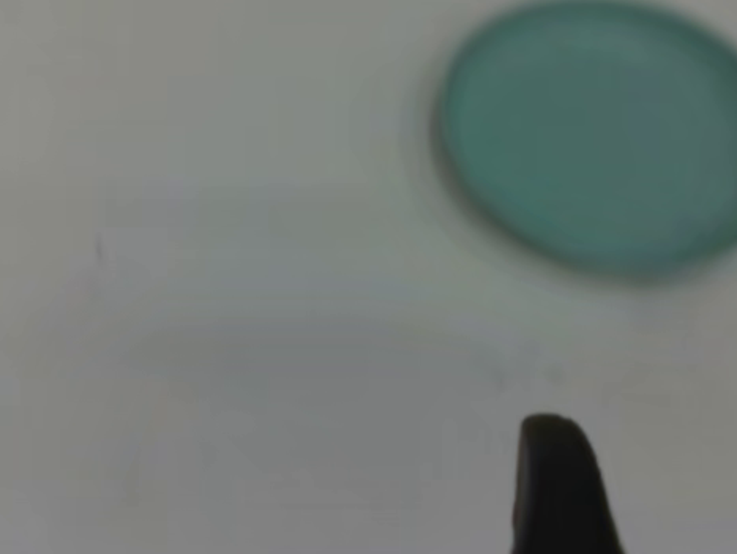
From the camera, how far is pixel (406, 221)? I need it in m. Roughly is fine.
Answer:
0.51 m
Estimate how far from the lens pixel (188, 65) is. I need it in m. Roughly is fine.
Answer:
0.55 m
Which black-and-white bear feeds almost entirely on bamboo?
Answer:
The giant panda
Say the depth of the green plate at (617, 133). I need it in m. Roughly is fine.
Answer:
0.55 m
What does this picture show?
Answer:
A blurry view of a pale grey or white surface with a round teal-green object like a plate at the upper right and a dark gripper finger poking in from the bottom.
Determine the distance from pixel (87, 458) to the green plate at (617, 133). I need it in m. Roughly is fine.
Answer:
0.33 m
